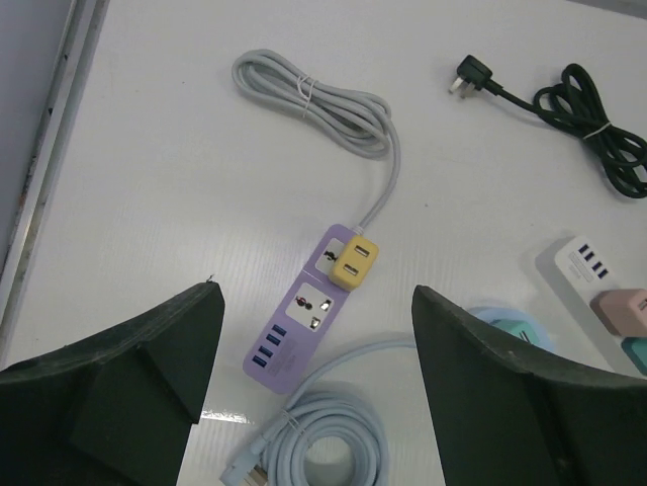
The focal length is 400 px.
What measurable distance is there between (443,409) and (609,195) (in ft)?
1.499

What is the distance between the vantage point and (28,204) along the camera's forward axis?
38.0 cm

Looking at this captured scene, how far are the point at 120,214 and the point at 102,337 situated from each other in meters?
0.329

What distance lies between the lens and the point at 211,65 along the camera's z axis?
0.416m

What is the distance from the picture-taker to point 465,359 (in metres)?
0.088

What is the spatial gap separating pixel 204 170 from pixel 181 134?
46 mm

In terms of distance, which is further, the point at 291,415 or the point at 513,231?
the point at 513,231

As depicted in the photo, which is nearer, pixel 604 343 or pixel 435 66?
pixel 604 343

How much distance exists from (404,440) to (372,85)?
0.367m

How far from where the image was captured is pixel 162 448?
0.097 metres

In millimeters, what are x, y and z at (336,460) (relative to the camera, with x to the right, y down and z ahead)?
(7, 193, 356)

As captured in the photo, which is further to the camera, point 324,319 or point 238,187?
point 238,187

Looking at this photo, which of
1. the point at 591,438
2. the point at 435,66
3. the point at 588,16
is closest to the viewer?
the point at 591,438

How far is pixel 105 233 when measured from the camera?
0.376 metres

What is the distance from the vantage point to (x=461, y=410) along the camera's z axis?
0.091 metres

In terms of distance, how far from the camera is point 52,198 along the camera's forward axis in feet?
1.240

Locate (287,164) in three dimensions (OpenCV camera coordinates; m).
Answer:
(-0.041, -0.084, 0.406)

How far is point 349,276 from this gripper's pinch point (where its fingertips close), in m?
0.172

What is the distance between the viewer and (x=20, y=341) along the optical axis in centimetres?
35.4

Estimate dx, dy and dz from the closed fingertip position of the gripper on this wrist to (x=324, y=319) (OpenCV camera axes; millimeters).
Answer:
(1, 49, 206)

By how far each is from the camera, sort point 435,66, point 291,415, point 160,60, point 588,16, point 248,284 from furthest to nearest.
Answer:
point 588,16 → point 435,66 → point 160,60 → point 248,284 → point 291,415

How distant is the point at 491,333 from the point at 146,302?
0.348 meters

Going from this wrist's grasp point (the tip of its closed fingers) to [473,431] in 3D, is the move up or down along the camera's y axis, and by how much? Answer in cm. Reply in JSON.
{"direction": "down", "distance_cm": 2.3}

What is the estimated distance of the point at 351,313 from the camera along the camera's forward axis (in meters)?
0.389

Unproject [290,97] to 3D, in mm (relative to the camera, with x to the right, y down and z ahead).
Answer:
(-37, -147, 389)

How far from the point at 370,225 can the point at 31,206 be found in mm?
332

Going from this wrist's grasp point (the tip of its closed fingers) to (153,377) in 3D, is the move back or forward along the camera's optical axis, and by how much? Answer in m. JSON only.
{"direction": "back", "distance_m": 0.057}
